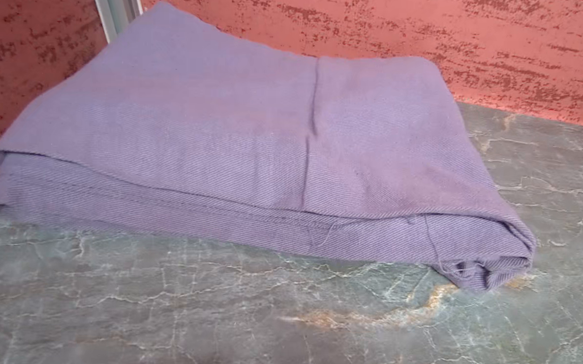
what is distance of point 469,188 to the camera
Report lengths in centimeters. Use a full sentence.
The range from the camera to point 469,188 is 21.5 centimeters.
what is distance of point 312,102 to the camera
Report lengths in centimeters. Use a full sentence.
The range from the camera to point 312,102 is 29.2 centimeters.
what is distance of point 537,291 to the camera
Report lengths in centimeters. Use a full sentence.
The range from the camera to point 537,291 is 20.7 centimeters.
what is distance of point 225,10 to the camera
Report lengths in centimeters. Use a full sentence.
The range from the camera to point 225,10 is 43.1 centimeters.
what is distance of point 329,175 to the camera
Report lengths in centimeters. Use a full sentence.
The range from the camera to point 329,175 is 21.8 centimeters.
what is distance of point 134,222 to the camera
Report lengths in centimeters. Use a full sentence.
The range from the camera to point 134,222 is 22.0 centimeters.
